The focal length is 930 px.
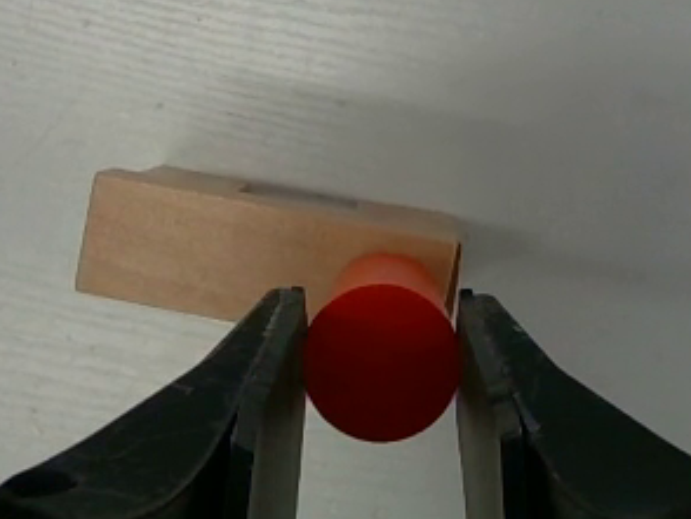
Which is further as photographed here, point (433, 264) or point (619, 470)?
point (433, 264)

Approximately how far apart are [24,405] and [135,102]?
0.293ft

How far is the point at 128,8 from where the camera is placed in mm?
240

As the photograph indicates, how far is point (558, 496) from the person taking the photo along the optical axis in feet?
0.23

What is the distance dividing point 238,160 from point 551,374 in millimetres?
156

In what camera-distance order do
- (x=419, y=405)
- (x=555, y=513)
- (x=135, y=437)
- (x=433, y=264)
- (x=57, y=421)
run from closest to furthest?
(x=555, y=513), (x=135, y=437), (x=419, y=405), (x=433, y=264), (x=57, y=421)

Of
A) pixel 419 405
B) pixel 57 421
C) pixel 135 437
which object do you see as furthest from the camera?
pixel 57 421

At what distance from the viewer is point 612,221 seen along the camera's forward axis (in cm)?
24.5

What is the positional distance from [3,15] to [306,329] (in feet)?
0.50

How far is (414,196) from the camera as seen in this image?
9.67 inches

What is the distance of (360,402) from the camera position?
140mm

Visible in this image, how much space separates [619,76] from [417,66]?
0.05 metres

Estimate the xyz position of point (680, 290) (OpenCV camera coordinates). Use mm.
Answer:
(90, 8, 247)

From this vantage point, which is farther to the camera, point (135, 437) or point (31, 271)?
point (31, 271)

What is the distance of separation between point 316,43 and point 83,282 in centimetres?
9.1

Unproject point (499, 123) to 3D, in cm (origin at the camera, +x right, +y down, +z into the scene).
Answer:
(4.1, -3.6, 24.1)

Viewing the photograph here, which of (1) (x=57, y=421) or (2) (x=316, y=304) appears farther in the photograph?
(1) (x=57, y=421)

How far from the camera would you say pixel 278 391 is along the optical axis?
11.0 centimetres

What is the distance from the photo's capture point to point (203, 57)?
242 millimetres

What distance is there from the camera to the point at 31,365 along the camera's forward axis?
0.26m

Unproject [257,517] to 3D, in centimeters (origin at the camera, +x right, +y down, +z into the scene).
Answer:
(-0.9, 2.5, 9.3)

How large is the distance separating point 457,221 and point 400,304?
0.368 feet

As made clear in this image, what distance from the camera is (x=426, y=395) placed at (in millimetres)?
139
